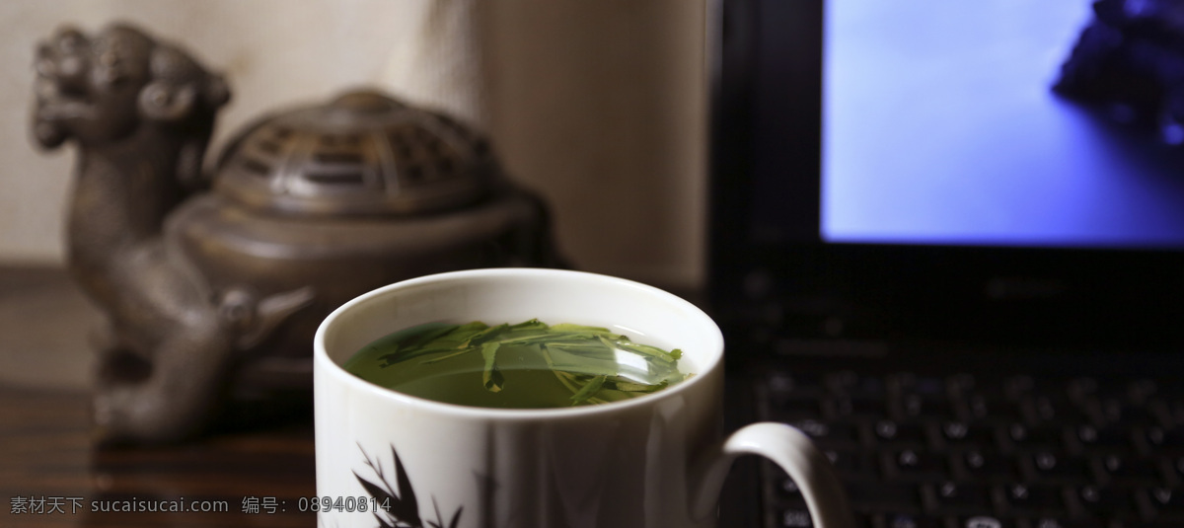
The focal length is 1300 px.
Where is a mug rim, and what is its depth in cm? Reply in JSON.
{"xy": [515, 414], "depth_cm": 22.4}
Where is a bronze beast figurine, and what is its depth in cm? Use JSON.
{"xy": [250, 223], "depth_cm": 35.9}
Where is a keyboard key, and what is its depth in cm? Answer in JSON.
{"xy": [883, 496], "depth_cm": 32.9}
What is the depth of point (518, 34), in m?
0.49
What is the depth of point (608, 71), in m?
0.50
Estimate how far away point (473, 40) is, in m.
0.46
